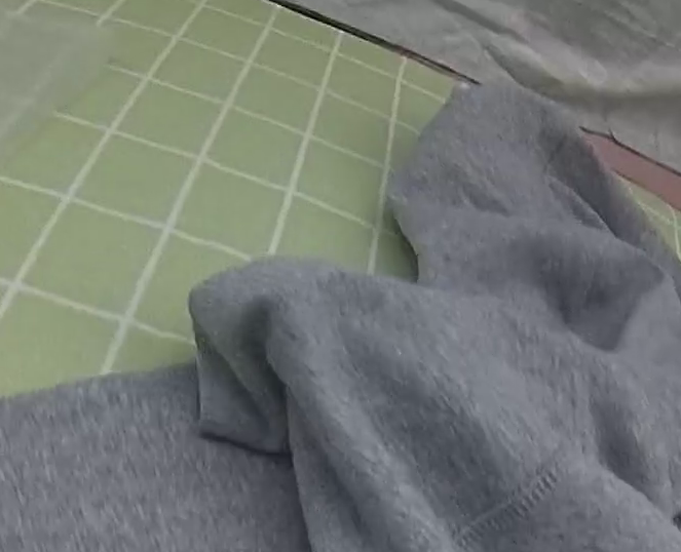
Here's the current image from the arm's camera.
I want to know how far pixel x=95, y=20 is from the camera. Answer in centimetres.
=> 35.3 cm
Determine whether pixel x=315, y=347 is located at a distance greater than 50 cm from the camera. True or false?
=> false
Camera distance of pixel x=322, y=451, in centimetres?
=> 19.0 cm
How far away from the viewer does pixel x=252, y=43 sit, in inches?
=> 15.2 in
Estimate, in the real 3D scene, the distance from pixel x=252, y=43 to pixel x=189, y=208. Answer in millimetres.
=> 144 mm
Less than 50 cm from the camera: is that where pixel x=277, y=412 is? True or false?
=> true
